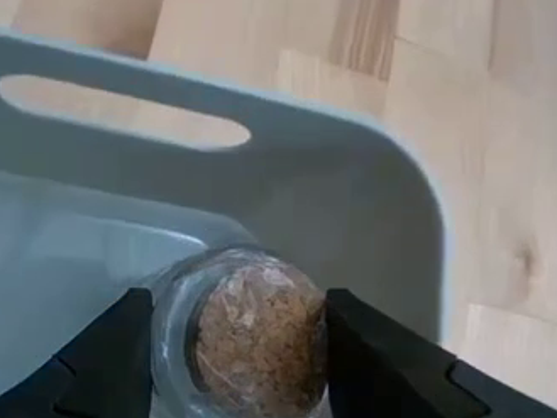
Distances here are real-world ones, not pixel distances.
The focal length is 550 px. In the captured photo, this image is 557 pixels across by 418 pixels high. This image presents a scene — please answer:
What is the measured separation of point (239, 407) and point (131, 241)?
0.095 m

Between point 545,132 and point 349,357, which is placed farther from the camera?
point 545,132

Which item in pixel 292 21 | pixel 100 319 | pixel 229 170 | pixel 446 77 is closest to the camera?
pixel 100 319

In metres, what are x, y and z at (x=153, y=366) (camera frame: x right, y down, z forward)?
(-0.019, 0.024, 0.081)

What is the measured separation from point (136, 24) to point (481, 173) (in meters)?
0.149

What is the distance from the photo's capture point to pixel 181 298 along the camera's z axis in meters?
0.098

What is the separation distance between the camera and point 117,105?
0.182m

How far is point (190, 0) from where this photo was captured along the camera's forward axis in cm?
20.1

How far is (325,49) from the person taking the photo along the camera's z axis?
0.220 meters

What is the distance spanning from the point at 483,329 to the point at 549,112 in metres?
0.102

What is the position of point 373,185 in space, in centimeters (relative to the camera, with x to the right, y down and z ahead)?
(2.1, -0.5, 13.3)

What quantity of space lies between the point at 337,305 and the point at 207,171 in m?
0.065

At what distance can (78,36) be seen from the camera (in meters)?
0.181

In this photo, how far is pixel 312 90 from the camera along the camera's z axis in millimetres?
214

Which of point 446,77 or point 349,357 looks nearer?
point 349,357

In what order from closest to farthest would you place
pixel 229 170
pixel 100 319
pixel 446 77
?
pixel 100 319 → pixel 229 170 → pixel 446 77

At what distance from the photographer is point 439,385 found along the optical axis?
0.232ft

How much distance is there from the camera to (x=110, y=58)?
10.1 centimetres

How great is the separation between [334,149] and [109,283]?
87mm

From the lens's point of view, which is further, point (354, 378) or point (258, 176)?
point (258, 176)

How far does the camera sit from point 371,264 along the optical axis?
0.140 metres

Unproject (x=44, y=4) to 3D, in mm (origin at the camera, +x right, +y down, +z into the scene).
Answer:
(-81, -71, 179)
